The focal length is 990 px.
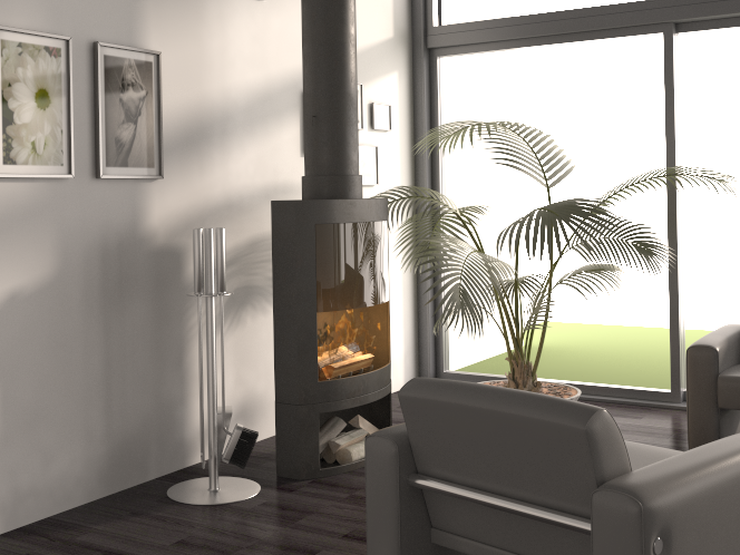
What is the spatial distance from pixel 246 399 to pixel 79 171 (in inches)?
62.5

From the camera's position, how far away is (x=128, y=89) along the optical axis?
4220 millimetres

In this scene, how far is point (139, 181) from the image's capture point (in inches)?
170

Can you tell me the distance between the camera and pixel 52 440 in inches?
156

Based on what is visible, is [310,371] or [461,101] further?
[461,101]

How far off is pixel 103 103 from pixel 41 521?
1708 millimetres

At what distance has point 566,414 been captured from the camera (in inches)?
100

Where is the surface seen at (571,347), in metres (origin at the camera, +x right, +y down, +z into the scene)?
(1.62, 0.55, 8.13)

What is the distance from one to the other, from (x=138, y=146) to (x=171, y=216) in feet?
1.26

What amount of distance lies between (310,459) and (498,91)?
418 centimetres

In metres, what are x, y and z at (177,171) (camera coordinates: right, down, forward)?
(-0.90, -0.49, 4.54)

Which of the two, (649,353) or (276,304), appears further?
(649,353)

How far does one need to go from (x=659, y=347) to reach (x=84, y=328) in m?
5.32

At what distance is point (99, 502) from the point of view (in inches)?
163

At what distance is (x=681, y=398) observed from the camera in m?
5.89

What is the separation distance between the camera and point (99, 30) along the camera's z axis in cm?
408

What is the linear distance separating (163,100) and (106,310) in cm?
100

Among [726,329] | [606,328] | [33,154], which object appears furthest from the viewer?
[606,328]

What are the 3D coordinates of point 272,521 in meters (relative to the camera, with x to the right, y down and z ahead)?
(-0.38, 0.94, 3.90)

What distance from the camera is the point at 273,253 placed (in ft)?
14.5

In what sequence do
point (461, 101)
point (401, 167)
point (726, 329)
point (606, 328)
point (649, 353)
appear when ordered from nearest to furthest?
point (726, 329), point (401, 167), point (461, 101), point (649, 353), point (606, 328)

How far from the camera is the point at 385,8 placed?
616 centimetres

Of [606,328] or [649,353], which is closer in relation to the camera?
[649,353]
